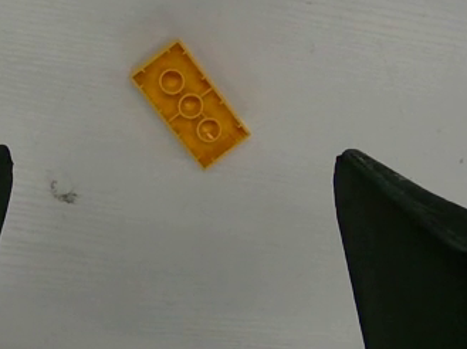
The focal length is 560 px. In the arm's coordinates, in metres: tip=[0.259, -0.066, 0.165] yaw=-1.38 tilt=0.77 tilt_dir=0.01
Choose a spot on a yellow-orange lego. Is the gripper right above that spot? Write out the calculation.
Yellow-orange lego: pixel (190, 104)
Going straight down, the gripper lands at: (131, 92)
Offset right in the picture ≈ 0.029 m
Offset up in the picture ≈ -0.005 m
Picture right, in the arm's axes = (cos(yaw), sin(yaw)) = (cos(-1.38), sin(-1.38)) = (0.190, -0.982)
Picture up, in the arm's axes = (-sin(yaw), cos(yaw)) = (0.982, 0.190)
Move = offset right × picture right + offset up × picture up = 0.029 × (0.190, -0.982) + (-0.005) × (0.982, 0.190) = (0.001, -0.029) m
New position = tip + move = (0.259, -0.066) + (0.001, -0.029) = (0.260, -0.095) m
Length of the move = √(0.001² + (-0.029)²) = 0.029 m
Lined up (within 0.02 m)? 0.029 ≥ 0.02, so no
